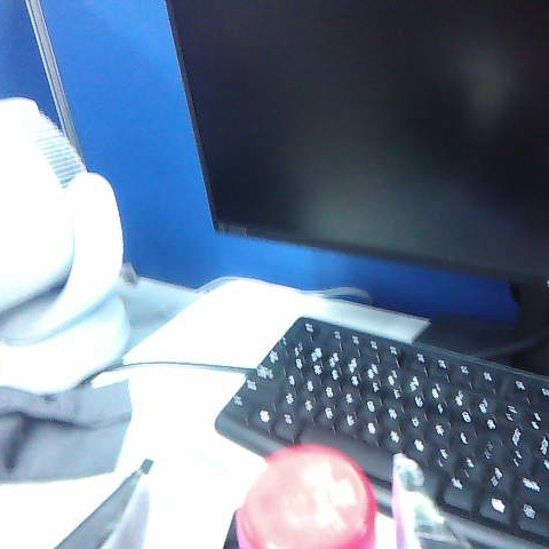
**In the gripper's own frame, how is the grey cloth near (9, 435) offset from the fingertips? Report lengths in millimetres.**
243 millimetres left / 247 millimetres down / 220 millimetres forward.

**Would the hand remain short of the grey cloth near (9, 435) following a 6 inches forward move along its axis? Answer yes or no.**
Yes.

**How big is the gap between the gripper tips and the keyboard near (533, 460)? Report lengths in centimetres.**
About 32.5 centimetres.

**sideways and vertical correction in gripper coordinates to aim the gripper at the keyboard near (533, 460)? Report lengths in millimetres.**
154 millimetres right / 220 millimetres down.

